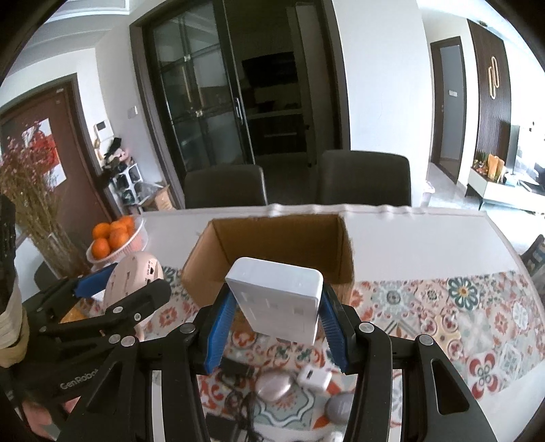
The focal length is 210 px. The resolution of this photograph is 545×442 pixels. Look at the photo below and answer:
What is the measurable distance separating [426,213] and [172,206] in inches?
78.47

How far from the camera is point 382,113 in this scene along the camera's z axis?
104.5cm

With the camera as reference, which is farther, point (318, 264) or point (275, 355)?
point (318, 264)

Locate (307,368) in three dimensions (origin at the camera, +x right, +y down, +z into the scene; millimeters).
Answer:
(44, 185, 244)

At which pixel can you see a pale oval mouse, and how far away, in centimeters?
[274,386], 24.1 centimeters

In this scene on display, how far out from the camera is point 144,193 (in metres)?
1.639

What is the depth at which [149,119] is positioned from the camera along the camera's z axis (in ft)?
4.379

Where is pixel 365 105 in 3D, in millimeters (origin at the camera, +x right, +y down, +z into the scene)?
(562, -806, 1043)

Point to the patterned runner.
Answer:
(460, 306)

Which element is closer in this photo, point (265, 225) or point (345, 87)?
point (265, 225)

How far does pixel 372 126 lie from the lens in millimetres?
1121

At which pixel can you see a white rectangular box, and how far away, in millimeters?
(278,299), 100 millimeters

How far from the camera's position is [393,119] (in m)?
1.051

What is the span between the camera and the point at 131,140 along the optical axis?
148.2cm

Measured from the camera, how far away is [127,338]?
2.41 inches

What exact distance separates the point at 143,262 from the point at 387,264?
45.0 cm

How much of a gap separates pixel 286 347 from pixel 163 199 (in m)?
1.818

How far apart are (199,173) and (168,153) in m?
1.165

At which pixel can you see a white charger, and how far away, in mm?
[315,376], 232 mm

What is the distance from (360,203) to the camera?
0.749m
